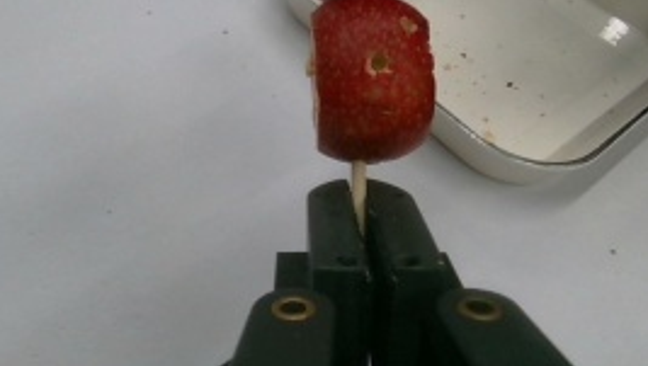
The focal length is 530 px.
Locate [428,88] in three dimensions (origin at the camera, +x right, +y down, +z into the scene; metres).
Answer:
(0.017, -0.015, 0.088)

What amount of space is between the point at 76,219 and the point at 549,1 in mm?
231

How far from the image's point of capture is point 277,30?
0.710ft

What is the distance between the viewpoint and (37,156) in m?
0.161

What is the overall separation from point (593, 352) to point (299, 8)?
157mm

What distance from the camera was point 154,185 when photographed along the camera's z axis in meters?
0.162

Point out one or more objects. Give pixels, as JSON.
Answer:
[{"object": "wooden skewer", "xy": [357, 187]}]

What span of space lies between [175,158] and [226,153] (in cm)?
1.7

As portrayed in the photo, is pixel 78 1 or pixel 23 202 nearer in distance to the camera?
pixel 23 202

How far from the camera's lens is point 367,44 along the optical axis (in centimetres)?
8.4

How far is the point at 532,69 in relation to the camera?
22.2 cm

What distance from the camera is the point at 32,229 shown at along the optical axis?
14.6cm

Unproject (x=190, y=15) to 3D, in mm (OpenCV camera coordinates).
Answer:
(-55, -68, 214)

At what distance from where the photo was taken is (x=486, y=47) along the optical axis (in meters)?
0.226

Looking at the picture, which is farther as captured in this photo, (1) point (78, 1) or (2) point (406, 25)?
(1) point (78, 1)

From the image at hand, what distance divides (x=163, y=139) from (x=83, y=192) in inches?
1.23

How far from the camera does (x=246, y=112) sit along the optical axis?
0.611ft

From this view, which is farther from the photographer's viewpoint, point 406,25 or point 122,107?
point 122,107
